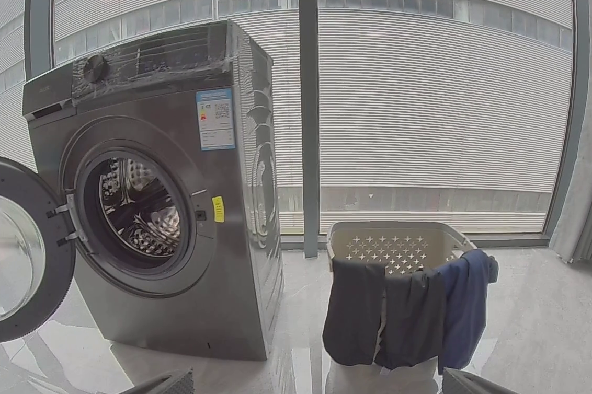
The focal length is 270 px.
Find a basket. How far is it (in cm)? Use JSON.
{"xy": [406, 248], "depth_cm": 82.6}
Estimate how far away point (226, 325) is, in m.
0.677
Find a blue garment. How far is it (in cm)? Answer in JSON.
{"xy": [468, 276], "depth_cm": 55.1}
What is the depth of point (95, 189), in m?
0.582
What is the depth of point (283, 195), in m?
1.321
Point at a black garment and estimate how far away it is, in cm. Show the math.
Pixel: (357, 284)
Edge pixels: (328, 309), (381, 316)
Size in pixels = √((381 − 328)² + (316 − 309)²) = 53 px
Physical size ≈ 11.9 cm
Depth = focal length × physical size / size in pixels = 270 × 11.9 / 53 = 60.6 cm
